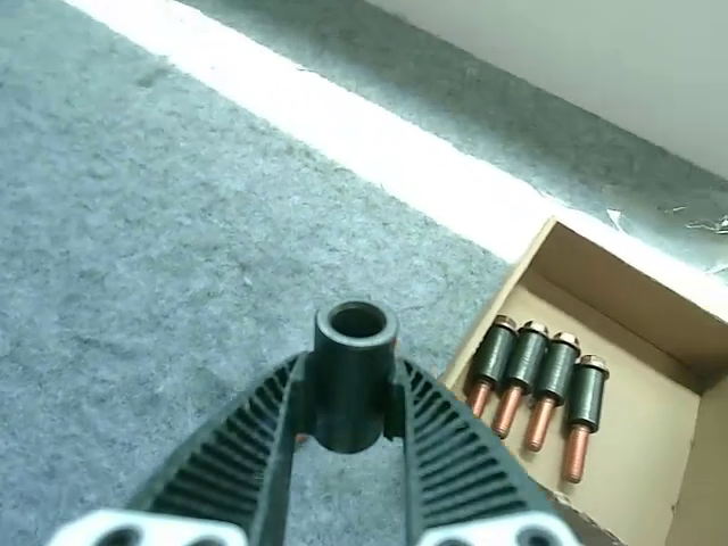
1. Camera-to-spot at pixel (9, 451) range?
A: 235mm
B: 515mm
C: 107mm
A
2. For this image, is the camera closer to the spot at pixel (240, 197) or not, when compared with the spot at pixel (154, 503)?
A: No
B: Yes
A
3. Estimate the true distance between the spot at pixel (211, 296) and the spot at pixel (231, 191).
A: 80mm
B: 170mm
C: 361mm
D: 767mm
A
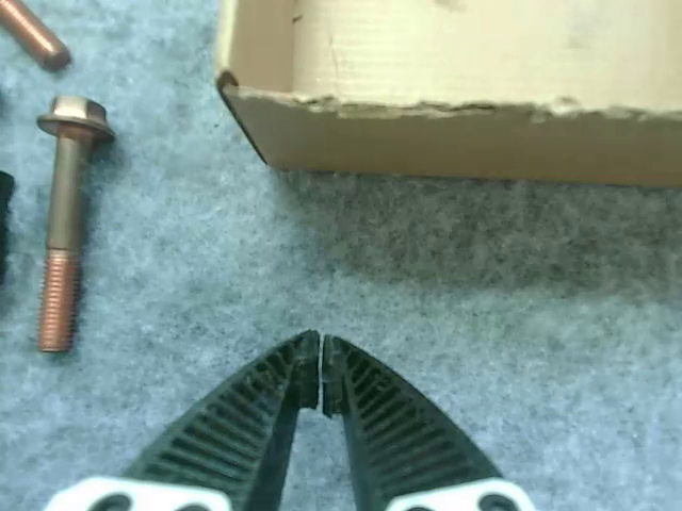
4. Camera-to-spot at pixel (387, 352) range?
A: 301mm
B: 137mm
B
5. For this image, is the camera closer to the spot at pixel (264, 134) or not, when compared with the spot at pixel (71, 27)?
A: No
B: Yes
B
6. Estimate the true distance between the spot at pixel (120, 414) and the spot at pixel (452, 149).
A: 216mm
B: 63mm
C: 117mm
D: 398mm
C
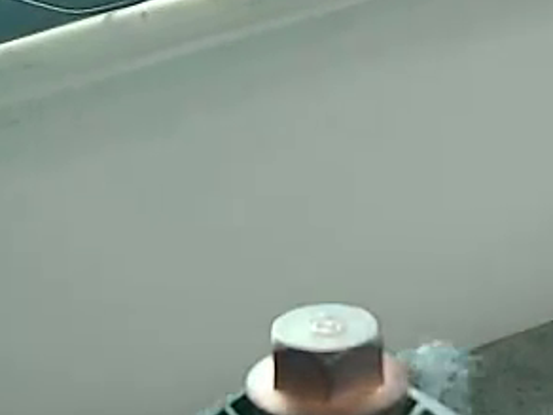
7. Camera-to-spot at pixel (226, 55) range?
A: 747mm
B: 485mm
B
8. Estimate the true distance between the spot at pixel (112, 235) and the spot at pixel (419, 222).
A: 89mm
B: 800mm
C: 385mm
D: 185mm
D
